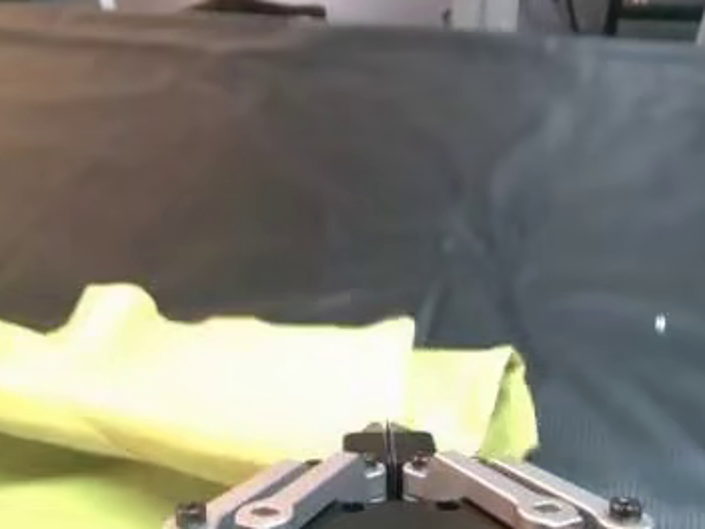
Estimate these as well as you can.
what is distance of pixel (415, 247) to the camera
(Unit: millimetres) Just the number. 364
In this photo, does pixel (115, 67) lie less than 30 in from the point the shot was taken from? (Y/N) Y
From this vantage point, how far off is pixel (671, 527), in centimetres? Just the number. 24.5
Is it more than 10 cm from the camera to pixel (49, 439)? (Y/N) Y
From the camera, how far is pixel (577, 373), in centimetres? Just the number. 29.8
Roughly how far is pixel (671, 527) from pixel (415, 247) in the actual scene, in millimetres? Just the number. 183
